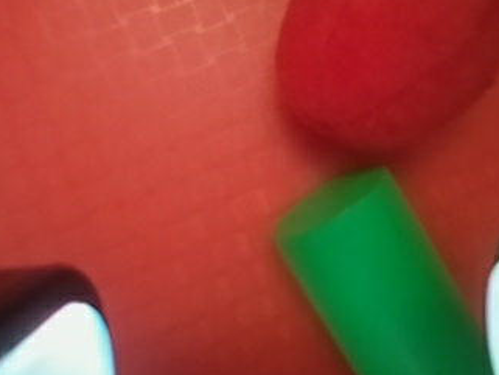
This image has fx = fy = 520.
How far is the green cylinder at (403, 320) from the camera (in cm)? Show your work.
True size ≈ 2.8 cm
Edges: (345, 355), (458, 288)
Size in the image = √((458 − 345)² + (355 − 288)²) = 131 px
Depth = focal length × true size ÷ size in the image = 520 × 2.8 ÷ 131 = 11.1 cm
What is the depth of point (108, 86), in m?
0.121
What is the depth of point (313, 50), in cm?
9.7
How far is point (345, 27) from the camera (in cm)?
9.4
